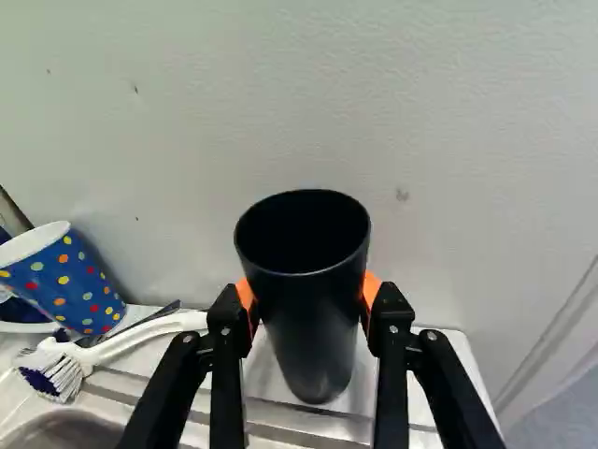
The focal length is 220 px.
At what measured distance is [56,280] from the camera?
0.242 m

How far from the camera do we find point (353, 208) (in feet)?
0.392

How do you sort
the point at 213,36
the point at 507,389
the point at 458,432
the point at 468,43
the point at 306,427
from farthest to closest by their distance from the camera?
the point at 507,389
the point at 306,427
the point at 213,36
the point at 468,43
the point at 458,432

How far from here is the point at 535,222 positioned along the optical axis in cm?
16.7

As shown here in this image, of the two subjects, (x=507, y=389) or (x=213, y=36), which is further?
(x=507, y=389)

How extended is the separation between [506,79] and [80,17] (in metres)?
0.290

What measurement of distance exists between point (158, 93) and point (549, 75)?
0.851ft

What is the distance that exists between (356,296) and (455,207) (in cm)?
11.9

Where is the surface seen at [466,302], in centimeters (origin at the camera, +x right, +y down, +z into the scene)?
(16.0, 7.0, 22.2)

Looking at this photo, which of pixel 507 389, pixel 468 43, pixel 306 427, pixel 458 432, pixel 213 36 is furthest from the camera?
pixel 507 389

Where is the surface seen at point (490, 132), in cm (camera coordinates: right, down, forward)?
(11.8, -6.5, 14.2)

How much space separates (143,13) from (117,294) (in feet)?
1.113

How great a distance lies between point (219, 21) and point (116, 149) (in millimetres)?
150

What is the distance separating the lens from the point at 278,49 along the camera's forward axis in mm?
141

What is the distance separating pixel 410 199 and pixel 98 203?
32.8cm

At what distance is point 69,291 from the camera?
0.255 metres

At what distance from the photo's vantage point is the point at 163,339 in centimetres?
28.2

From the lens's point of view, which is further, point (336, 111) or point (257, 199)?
point (257, 199)

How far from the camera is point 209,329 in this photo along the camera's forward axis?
0.122 metres

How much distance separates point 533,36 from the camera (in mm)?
114

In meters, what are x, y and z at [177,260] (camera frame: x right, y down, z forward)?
(-0.162, 0.034, 0.276)

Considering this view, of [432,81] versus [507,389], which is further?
[507,389]

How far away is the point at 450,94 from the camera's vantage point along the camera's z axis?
0.136 metres
